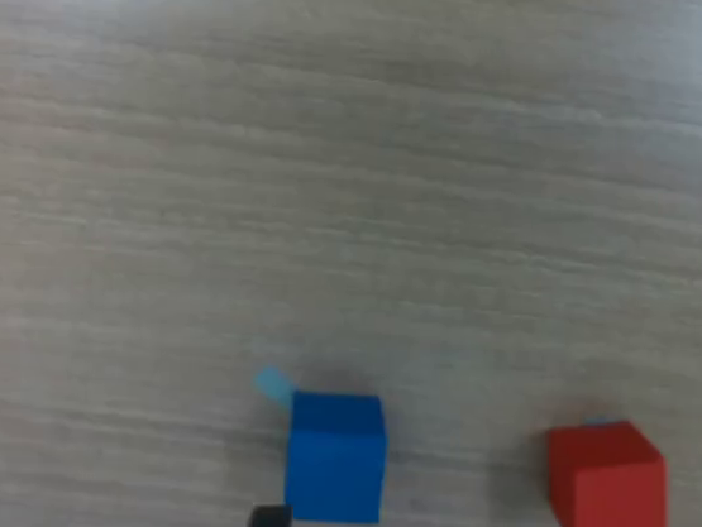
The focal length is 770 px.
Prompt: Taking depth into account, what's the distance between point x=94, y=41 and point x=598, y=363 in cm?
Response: It comes to 16.6 cm.

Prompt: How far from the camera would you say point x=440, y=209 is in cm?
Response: I'd say 21.6 cm.

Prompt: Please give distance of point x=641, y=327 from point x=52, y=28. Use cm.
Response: Just about 18.1 cm.

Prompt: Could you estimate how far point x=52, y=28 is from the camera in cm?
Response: Somewhere near 20.2 cm.

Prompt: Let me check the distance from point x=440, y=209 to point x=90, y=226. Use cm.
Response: Straight line: 9.7 cm.

